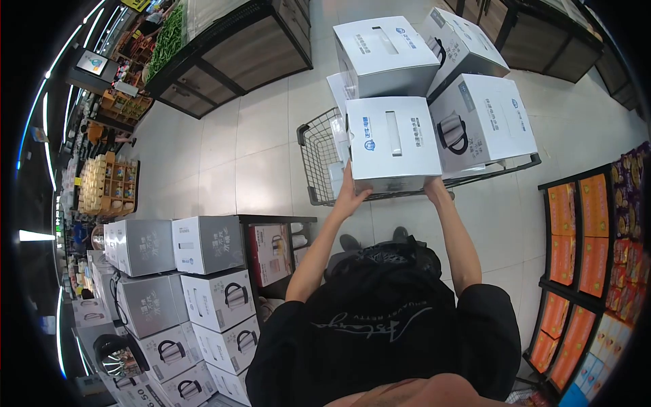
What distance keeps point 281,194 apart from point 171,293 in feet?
4.173

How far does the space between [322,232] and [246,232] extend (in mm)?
408

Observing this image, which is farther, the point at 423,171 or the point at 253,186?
the point at 253,186

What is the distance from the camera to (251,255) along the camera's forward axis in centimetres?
78.1

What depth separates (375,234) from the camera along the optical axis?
1.482 m

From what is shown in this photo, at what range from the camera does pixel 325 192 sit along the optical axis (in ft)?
3.247

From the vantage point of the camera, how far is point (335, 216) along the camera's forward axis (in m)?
0.538

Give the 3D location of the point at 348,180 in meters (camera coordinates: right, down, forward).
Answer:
(0.029, -0.065, 0.551)

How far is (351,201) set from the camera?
539 millimetres

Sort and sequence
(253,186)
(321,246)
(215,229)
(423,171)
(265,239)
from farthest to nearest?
(253,186), (265,239), (215,229), (321,246), (423,171)

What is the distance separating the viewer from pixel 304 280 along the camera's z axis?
0.446 m

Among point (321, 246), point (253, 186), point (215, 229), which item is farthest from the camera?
point (253, 186)

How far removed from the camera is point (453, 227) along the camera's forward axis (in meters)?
0.427

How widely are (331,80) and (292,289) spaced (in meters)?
0.596

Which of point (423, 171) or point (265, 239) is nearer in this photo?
point (423, 171)

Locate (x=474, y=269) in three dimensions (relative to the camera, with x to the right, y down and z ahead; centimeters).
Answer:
(30.0, 14.1, 37.1)

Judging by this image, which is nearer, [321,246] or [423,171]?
[423,171]

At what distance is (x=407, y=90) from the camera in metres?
0.417

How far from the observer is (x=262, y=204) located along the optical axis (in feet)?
5.827

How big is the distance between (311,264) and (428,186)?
34.5 centimetres

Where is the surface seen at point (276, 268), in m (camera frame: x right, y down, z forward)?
(-0.296, 0.305, 0.951)

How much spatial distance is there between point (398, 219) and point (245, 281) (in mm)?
1132

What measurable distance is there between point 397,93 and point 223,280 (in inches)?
29.24
